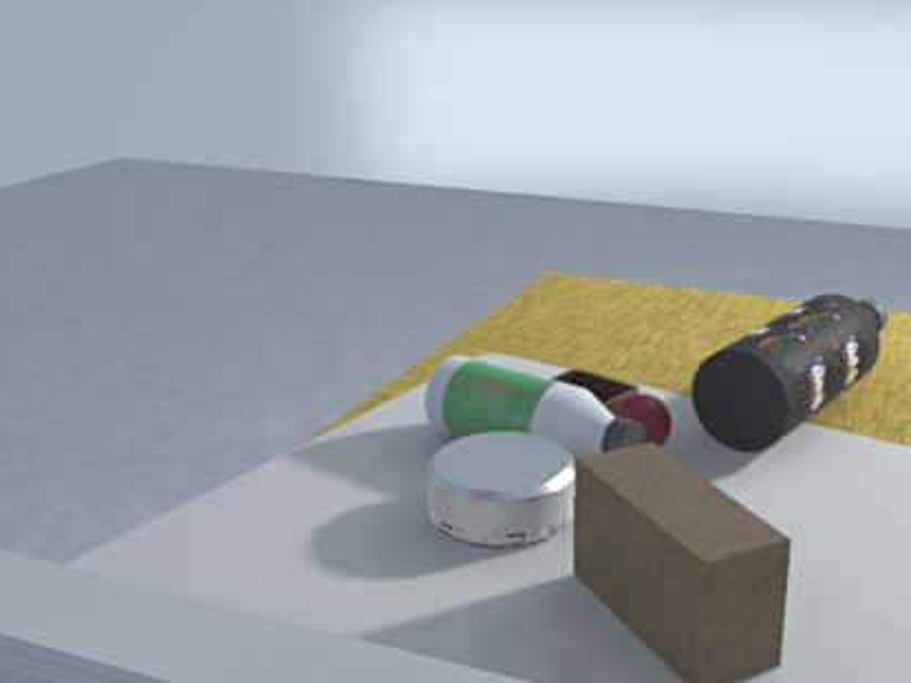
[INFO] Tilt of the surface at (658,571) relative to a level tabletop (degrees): 90
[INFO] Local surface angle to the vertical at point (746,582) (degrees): 0
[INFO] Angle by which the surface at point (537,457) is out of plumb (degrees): 90
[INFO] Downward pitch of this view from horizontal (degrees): 20
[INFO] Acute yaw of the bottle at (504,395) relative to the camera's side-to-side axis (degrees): 40
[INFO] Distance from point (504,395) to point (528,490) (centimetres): 11
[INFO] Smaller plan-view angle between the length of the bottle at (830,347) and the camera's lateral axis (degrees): 49
